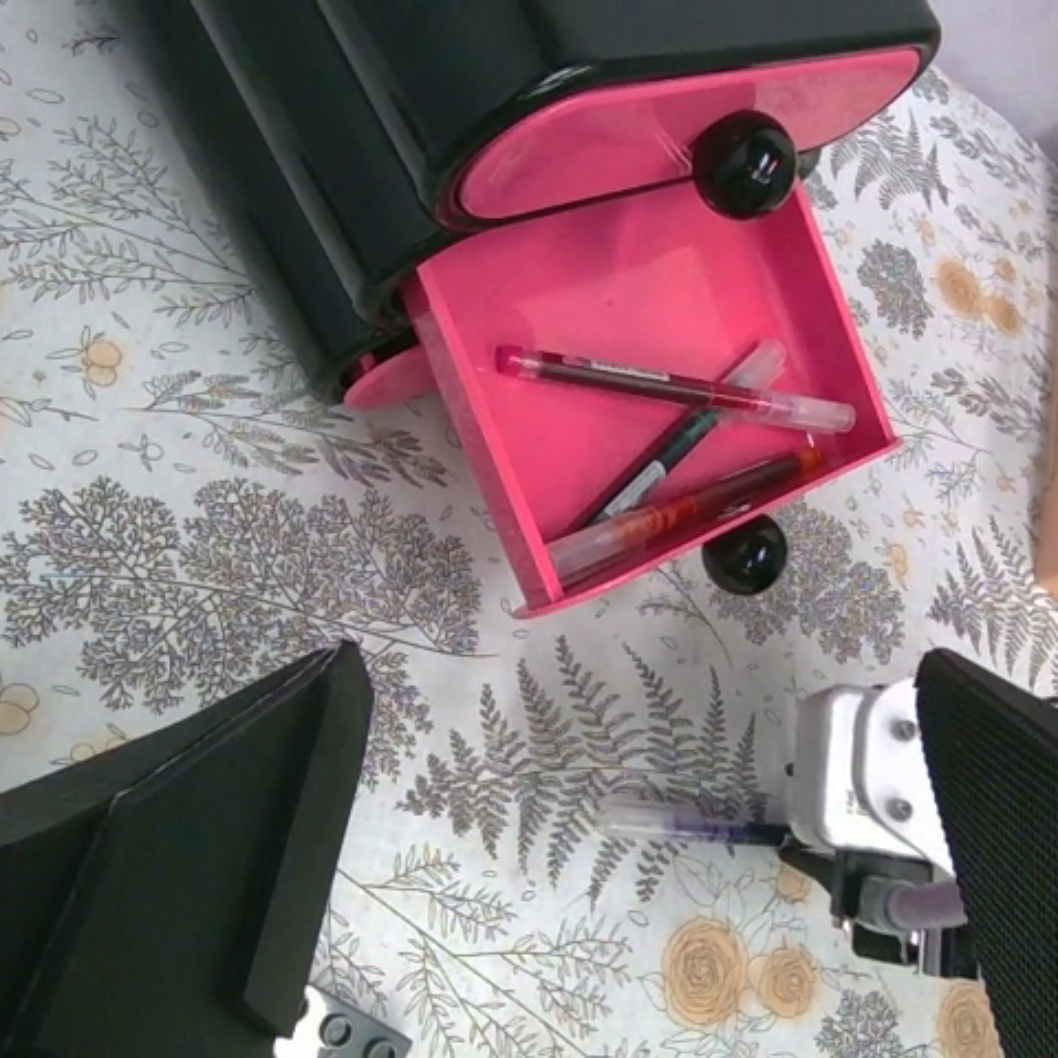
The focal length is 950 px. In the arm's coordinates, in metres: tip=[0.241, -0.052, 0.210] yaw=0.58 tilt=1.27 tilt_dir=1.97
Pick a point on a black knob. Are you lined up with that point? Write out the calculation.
Black knob: pixel (746, 166)
Going straight down, the gripper lands at: (323, 774)
Offset right in the image ~ 0.060 m
Offset up in the image ~ 0.157 m
Image right, in the arm's axes = (cos(yaw), sin(yaw)) = (cos(0.58), sin(0.58)) = (0.836, 0.548)
Image up, in the arm's axes = (-sin(yaw), cos(yaw)) = (-0.548, 0.836)
Move = offset right * image right + offset up * image up = 0.060 * (0.836, 0.548) + 0.157 * (-0.548, 0.836) = (-0.036, 0.164) m
Goal = tip + move = (0.241, -0.052) + (-0.036, 0.164) = (0.205, 0.112) m
Distance to move = sqrt((-0.036)**2 + 0.164**2) = 0.168 m
Lined up (within 0.02 m)? 0.168 >= 0.02, so no
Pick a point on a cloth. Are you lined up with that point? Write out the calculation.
Cloth: pixel (18, 397)
Going straight down, the gripper lands at: (323, 774)
Offset right in the image ~ -0.108 m
Offset up in the image ~ 0.109 m
Image right, in the arm's axes = (cos(yaw), sin(yaw)) = (cos(0.58), sin(0.58)) = (0.836, 0.548)
Image up, in the arm's axes = (-sin(yaw), cos(yaw)) = (-0.548, 0.836)
Move = offset right * image right + offset up * image up = -0.108 * (0.836, 0.548) + 0.109 * (-0.548, 0.836) = (-0.150, 0.032) m
Goal = tip + move = (0.241, -0.052) + (-0.150, 0.032) = (0.091, -0.020) m
Distance to move = sqrt((-0.150)**2 + 0.032**2) = 0.153 m
Lined up (within 0.02 m)? 0.153 >= 0.02, so no
